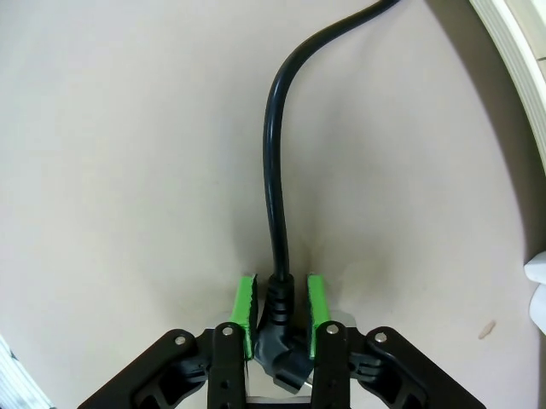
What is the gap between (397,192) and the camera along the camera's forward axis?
0.153 meters

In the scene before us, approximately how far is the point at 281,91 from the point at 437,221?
0.356 feet

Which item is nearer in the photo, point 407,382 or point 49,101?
point 407,382

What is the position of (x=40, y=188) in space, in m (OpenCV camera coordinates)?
(-0.148, -0.014, 0.157)

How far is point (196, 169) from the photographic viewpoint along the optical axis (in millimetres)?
154

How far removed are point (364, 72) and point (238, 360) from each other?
0.141 meters

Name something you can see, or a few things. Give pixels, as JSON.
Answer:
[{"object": "cable", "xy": [277, 170]}]

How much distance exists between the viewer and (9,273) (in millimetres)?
168

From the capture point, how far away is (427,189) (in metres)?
0.153

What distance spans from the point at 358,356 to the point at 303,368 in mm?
54

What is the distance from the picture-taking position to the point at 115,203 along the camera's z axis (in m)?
0.158

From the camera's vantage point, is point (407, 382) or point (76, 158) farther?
point (76, 158)

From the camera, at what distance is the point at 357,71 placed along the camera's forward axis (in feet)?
0.467

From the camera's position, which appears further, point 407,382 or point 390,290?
point 390,290

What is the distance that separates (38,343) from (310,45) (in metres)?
0.280

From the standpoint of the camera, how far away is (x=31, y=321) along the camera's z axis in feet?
0.576

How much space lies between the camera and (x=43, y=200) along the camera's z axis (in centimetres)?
15.8

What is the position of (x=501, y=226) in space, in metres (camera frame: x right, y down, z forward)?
(0.141, 0.009, 0.155)
